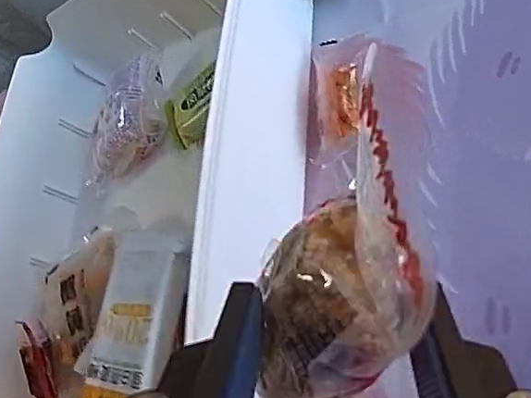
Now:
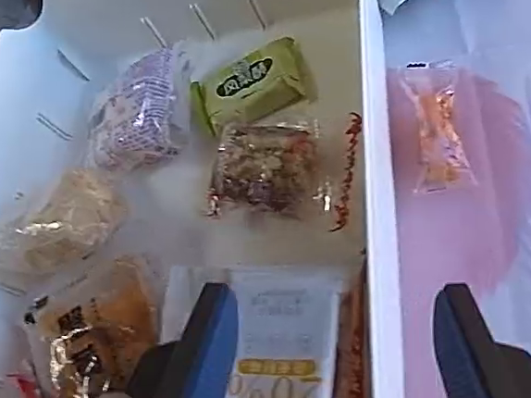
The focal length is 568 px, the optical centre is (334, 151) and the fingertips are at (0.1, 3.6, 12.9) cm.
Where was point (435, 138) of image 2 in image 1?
[335, 111]
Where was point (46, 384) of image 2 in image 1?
[51, 335]
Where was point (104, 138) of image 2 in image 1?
[101, 139]
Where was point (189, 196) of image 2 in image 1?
[172, 180]
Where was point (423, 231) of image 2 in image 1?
[324, 200]
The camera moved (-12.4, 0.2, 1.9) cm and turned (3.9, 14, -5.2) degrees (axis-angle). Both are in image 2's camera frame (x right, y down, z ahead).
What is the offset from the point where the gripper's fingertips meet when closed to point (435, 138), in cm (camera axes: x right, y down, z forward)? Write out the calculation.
In image 1: (335, 111)
Lens distortion: small
With the camera's turn undone = (335, 111) rotated by (-3.9, -14, 5.2) degrees = (196, 143)
Parallax in x = 196 - 435 = -239 px
Pixels from centre = 196 - 334 = -138 px
Depth = (focal length * move right - pixels from centre * move ahead) / parallax = (568 * (-12.4) - (-138) * 1.9) / (-239) = (-7043.2 - (-262.2)) / (-239) = -6781 / (-239) = 28.4 cm
Right of the camera = (x - centre x) * depth / focal length = (435 - 334) * 28.4 / 568 = 5.0 cm
Down from the camera = (y - centre y) * depth / focal length = (138 - 151) * 28.4 / 568 = -0.7 cm
Offset = (right, down, depth) - fingertips = (5.0, -0.7, 28.4) - (0.1, 3.6, 12.9) = (4.9, -4.3, 15.5) cm
Between the fingers? no
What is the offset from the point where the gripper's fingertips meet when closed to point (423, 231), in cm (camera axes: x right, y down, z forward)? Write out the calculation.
In image 1: (324, 200)
Lens distortion: small
With the camera's turn undone = (324, 200) rotated by (-3.9, -14, 5.2) degrees = (175, 234)
Parallax in x = 175 - 423 = -248 px
Pixels from centre = 175 - 334 = -159 px
Depth = (focal length * move right - pixels from centre * move ahead) / parallax = (568 * (-12.4) - (-159) * 1.9) / (-248) = (-7043.2 - (-302.1)) / (-248) = -6741.1 / (-248) = 27.2 cm
Right of the camera = (x - centre x) * depth / focal length = (423 - 334) * 27.2 / 568 = 4.3 cm
Down from the camera = (y - centre y) * depth / focal length = (231 - 151) * 27.2 / 568 = 3.8 cm
Offset = (right, down, depth) - fingertips = (4.3, 3.8, 27.2) - (0.1, 3.6, 12.9) = (4.2, 0.2, 14.3) cm
Between the fingers? no
